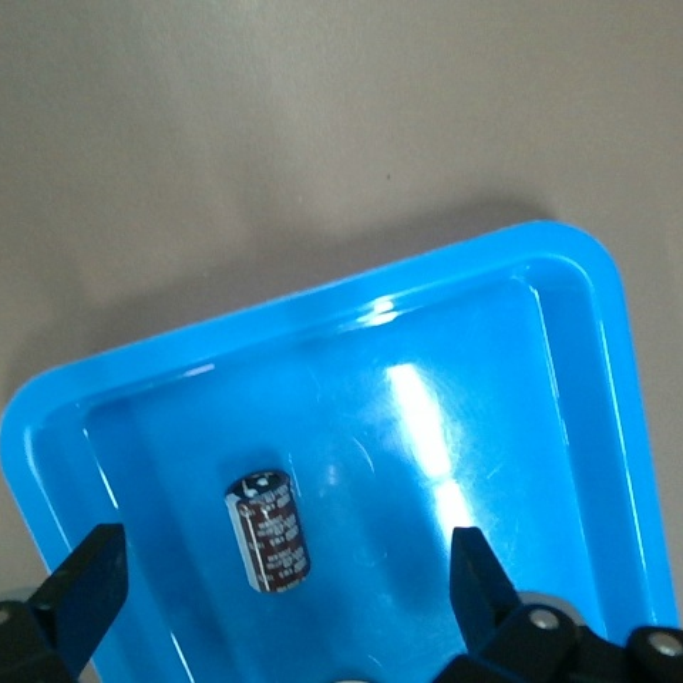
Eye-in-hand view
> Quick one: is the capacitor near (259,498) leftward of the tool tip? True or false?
True
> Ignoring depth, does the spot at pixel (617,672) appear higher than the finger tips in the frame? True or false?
False
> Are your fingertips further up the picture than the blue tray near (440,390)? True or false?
False
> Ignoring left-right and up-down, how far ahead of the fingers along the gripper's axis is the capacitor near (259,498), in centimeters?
7.0 cm
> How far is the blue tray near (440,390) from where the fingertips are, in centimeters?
12.2 cm
